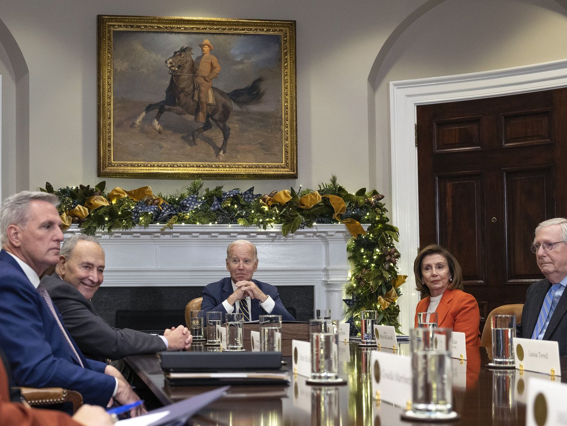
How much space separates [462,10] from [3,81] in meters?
3.78

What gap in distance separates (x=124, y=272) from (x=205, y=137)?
126 centimetres

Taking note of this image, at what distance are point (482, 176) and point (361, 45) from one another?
1.47 meters

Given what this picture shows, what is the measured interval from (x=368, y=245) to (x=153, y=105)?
2.05m

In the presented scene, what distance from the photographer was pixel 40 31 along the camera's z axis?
552cm

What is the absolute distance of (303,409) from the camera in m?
1.42

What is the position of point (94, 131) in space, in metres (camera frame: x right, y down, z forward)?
(-1.51, -0.66, 5.59)

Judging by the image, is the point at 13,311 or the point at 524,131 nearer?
the point at 13,311

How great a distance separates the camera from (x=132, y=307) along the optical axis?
5448 mm

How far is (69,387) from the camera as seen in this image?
6.66 ft

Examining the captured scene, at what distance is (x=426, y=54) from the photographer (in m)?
5.99

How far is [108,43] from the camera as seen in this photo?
555 centimetres

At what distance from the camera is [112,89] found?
5.56m

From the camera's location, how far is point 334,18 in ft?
19.5

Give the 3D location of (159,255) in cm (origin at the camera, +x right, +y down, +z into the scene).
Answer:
(-97, 33, 547)

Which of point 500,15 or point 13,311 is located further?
point 500,15

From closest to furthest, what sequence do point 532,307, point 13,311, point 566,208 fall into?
point 13,311, point 532,307, point 566,208

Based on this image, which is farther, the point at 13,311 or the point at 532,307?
the point at 532,307

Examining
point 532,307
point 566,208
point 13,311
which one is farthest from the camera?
point 566,208

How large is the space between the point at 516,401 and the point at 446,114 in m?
4.60

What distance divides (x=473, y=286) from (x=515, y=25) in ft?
6.86

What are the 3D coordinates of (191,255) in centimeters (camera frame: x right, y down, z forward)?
(-72, 34, 551)

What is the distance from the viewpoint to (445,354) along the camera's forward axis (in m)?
1.25
